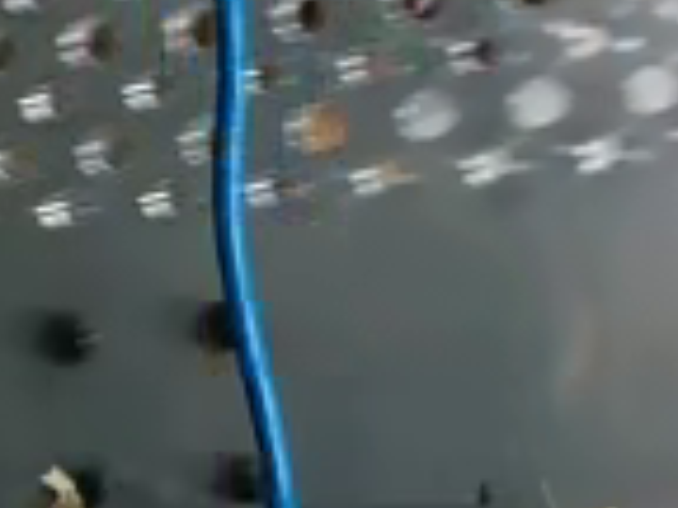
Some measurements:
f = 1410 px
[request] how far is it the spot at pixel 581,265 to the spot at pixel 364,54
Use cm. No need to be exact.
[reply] 5 centimetres.
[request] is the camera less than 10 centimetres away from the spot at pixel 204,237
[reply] No.
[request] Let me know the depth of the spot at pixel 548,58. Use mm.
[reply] 253 millimetres.
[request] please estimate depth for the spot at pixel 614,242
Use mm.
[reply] 254 millimetres.
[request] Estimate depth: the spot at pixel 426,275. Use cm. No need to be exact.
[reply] 26 centimetres.
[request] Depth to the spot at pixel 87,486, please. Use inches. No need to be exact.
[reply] 11 inches.
